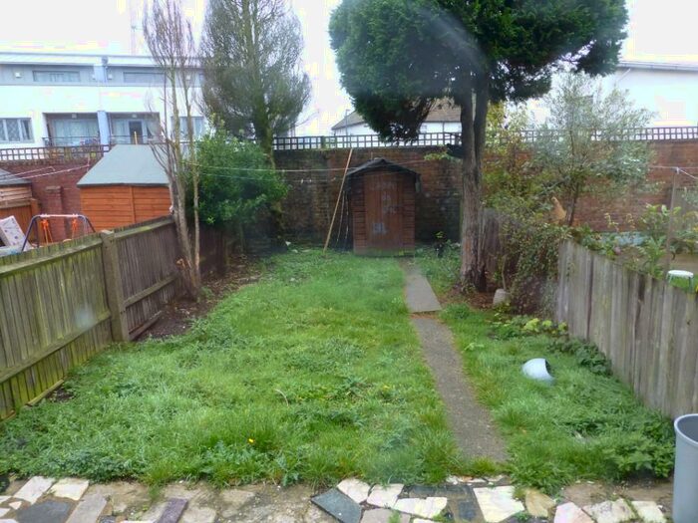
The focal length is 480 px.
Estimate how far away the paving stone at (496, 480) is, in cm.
283.5
